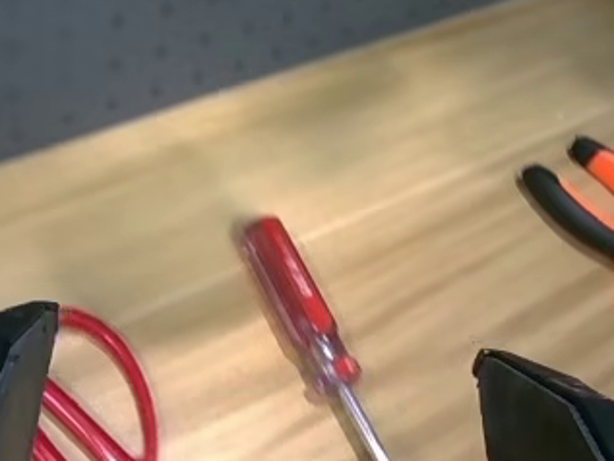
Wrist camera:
(1) what depth is the spot at (12, 448) at
(in inches) A rough figure will do. Number only.
Solution: 4
(2) I want to know how far the spot at (258, 167) is from the camera. (in inches) A rough figure will do. Number only.
Solution: 15
(3) Checking: how far is the spot at (30, 175) from the spot at (512, 429), in inches? A rough figure will do. Number only.
Solution: 11
(4) With the spot at (512, 429) as zero, what's the depth of the spot at (30, 175), in inches? A rough figure will do. Number only.
Solution: 9
(5) Compute the norm of the vector from the spot at (289, 6) to the spot at (258, 167). (in inches) A rough figure will do. Number only.
Solution: 3
(6) Estimate the camera's range to the spot at (289, 6). (in inches) A rough figure will do. Number only.
Solution: 15
